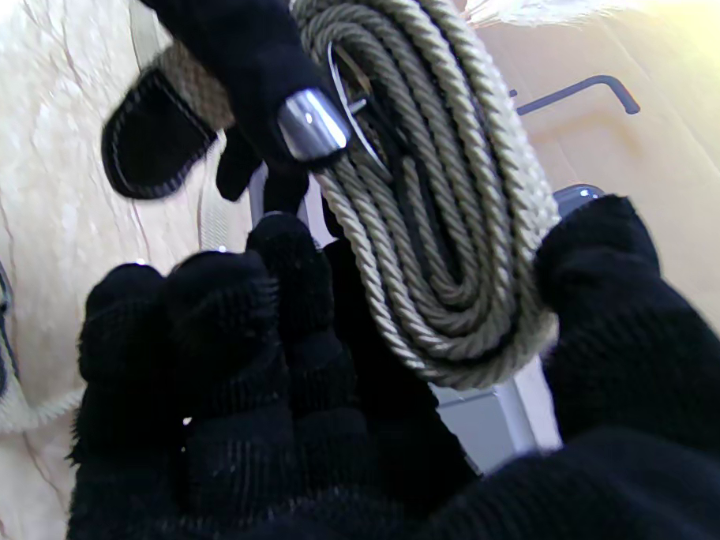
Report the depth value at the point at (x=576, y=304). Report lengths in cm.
7.6 cm

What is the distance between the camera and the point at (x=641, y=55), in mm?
459 mm

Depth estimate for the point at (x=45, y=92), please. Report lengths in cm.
29.4 cm

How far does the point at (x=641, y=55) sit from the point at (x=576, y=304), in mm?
508 mm

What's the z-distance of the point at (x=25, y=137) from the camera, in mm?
264 mm

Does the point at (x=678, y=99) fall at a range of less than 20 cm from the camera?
no

